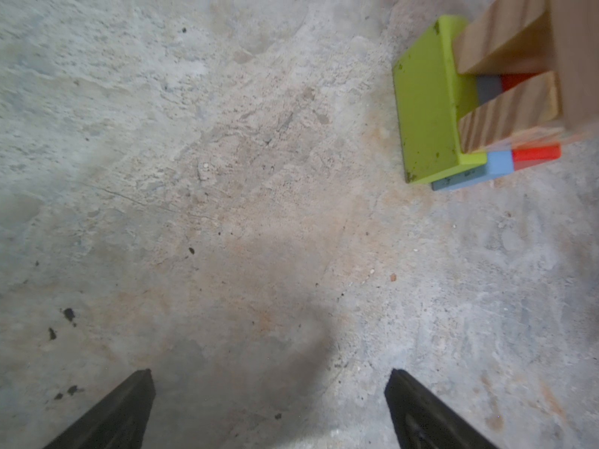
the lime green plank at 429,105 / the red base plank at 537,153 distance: 5 cm.
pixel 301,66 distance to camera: 13 cm.
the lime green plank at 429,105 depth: 13 cm.
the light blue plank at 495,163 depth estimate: 12 cm.
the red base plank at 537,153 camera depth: 13 cm.
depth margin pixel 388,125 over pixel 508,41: 4 cm.
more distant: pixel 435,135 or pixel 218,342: Pixel 435,135.
